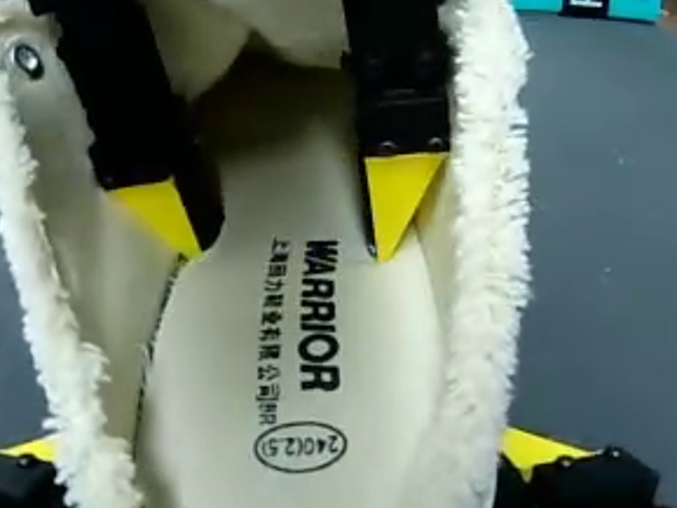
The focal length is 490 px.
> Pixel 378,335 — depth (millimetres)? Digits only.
106
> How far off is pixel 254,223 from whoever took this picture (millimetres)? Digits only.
134
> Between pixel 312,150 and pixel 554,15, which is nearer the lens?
pixel 312,150
